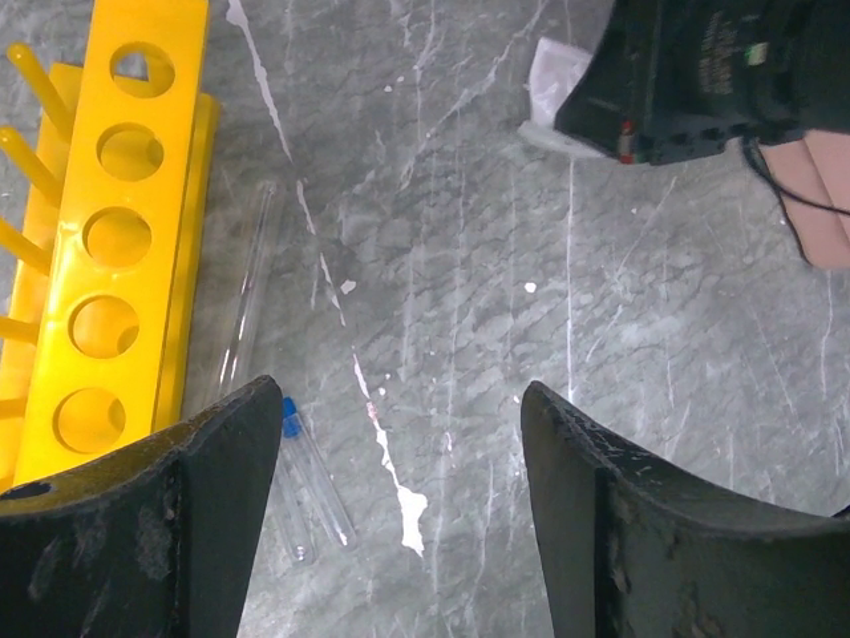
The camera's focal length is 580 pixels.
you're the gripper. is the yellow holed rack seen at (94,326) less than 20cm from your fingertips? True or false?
True
